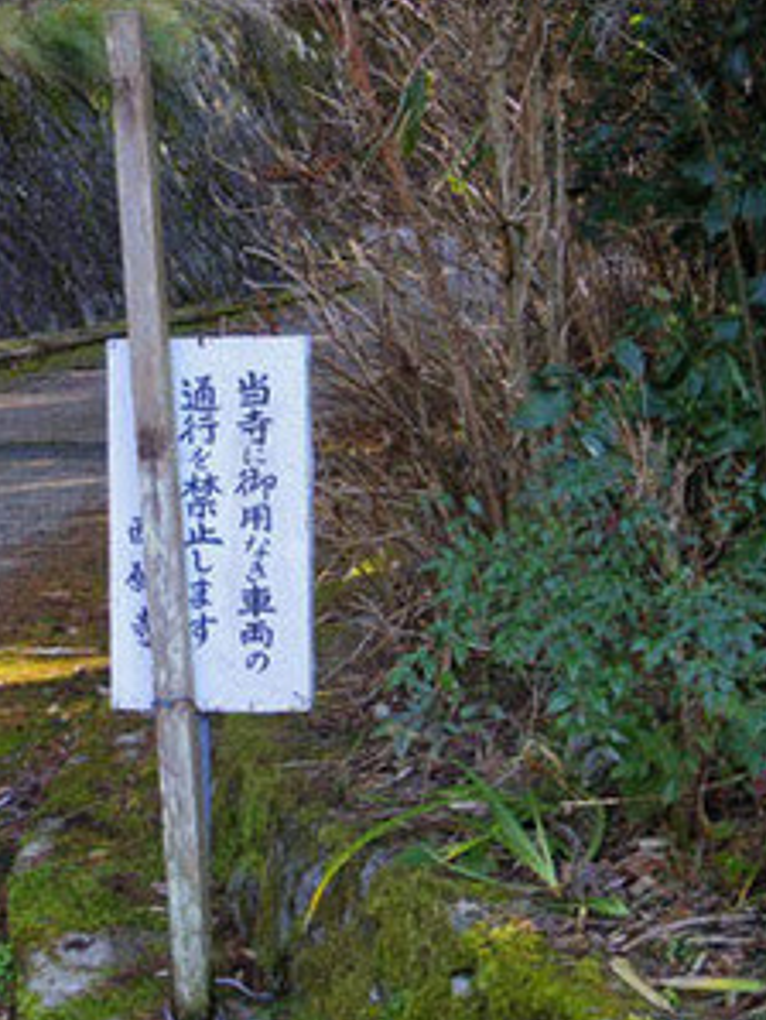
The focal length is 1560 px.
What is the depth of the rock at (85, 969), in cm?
319.3
